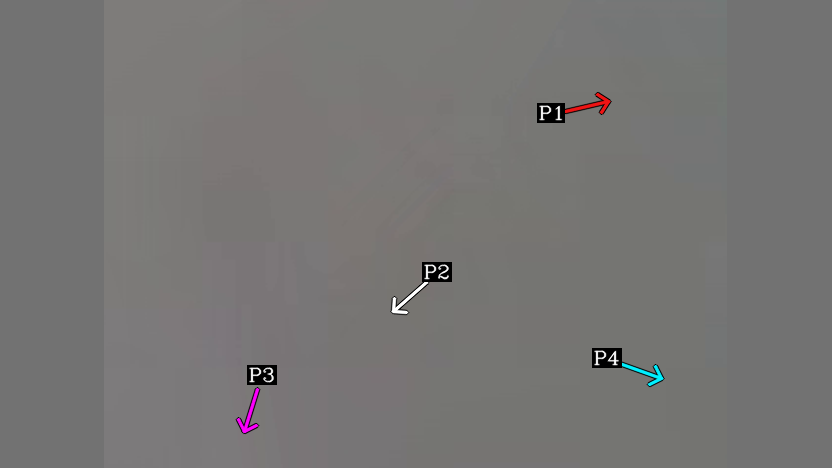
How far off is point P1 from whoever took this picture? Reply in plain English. 39.3 centimetres from the camera.
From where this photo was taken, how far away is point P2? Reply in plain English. It's 34.8 centimetres away.
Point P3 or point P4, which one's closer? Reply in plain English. Looks like point P3.
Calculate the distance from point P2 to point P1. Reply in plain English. Approximately 10.5 centimetres.
